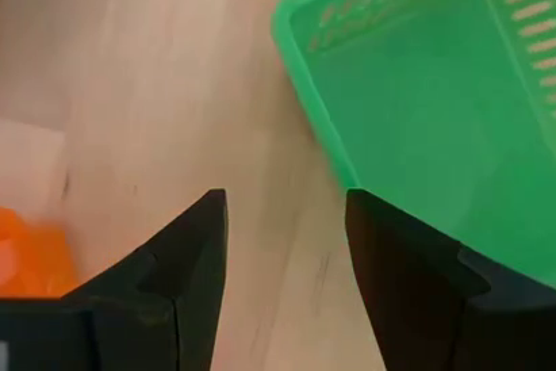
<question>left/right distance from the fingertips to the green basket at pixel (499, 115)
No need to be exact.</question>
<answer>right 9cm</answer>
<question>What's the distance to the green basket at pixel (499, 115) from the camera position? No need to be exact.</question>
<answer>about 18cm</answer>
